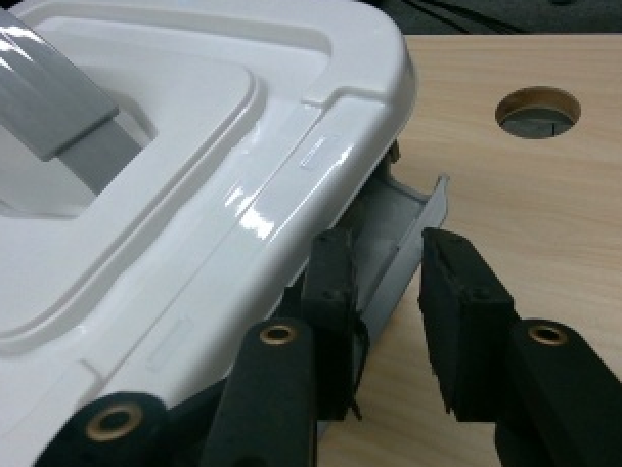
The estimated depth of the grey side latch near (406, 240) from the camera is 14.4 centimeters.
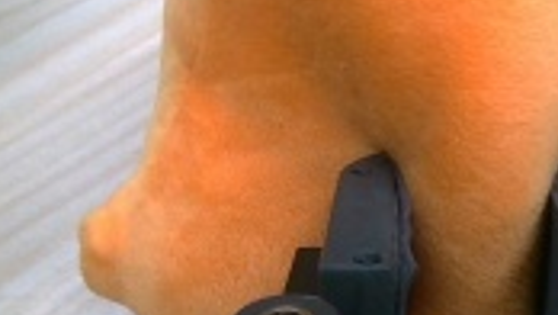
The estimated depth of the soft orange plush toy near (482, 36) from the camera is 8.4 centimeters.
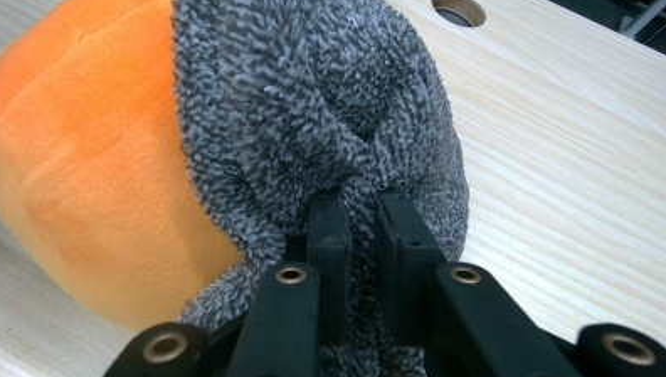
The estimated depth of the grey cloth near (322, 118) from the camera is 8.7 centimeters.
